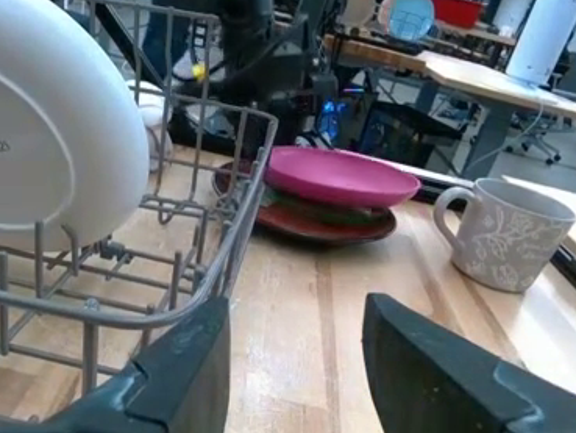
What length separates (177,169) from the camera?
0.617 metres

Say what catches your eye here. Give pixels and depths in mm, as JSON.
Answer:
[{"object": "pale green plate", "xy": [328, 203], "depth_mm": 521}]

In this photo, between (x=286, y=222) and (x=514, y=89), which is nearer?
(x=286, y=222)

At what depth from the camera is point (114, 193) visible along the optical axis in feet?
0.944

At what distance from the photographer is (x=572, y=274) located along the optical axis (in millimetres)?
626

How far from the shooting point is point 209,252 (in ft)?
1.488

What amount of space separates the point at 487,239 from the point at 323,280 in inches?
7.55

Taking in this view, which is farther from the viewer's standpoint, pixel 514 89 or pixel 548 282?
pixel 514 89

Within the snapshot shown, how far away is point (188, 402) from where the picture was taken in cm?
6.5

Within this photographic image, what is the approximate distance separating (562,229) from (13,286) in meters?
0.500

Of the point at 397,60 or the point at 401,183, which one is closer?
the point at 401,183

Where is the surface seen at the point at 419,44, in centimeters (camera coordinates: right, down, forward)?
(61.9, -81.8, 251.1)

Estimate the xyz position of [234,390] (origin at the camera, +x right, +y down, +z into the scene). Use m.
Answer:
(-0.033, 0.107, 0.307)

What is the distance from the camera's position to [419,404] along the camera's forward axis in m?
0.078

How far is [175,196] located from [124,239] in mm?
122

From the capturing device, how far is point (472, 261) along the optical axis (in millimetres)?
554

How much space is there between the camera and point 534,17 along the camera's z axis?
2209 millimetres
